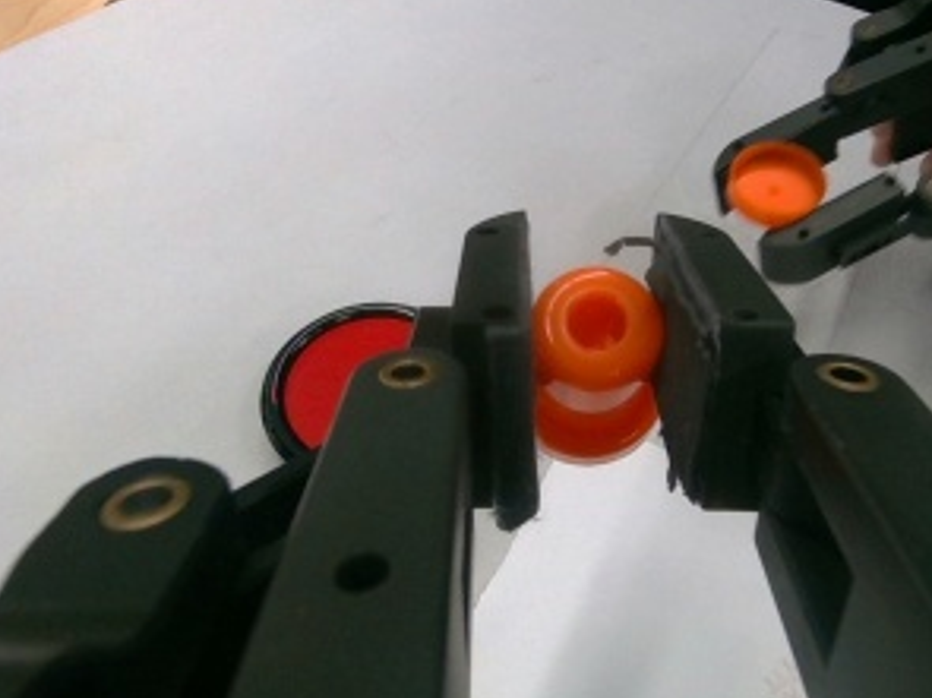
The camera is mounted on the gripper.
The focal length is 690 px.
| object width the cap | 28 millimeters |
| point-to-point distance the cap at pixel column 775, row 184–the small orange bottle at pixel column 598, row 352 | 121 millimeters |
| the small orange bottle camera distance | 102 millimeters |
